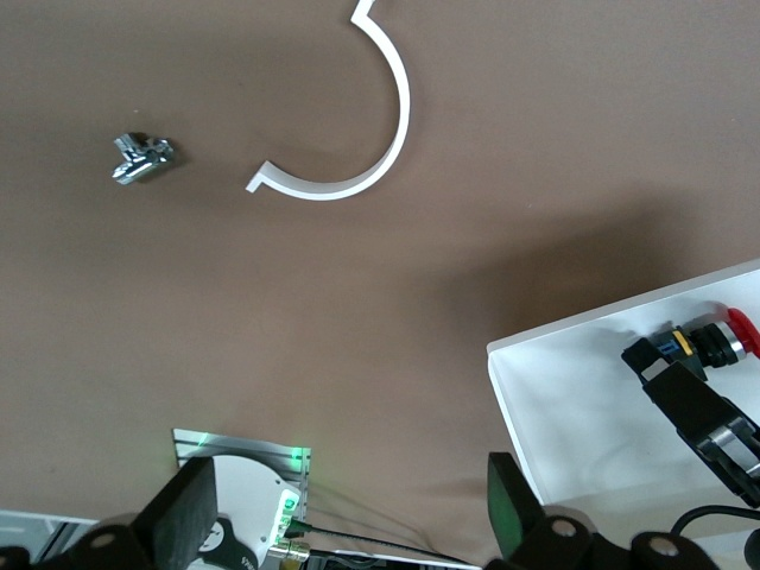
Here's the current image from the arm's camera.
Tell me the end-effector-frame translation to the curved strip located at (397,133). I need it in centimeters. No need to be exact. right by 2 cm / up by 18 cm / forward by 24 cm
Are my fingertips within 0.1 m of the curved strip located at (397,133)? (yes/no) no
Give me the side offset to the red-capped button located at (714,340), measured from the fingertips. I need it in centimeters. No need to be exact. right by 26 cm
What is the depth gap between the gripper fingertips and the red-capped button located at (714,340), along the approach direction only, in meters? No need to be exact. 0.19 m
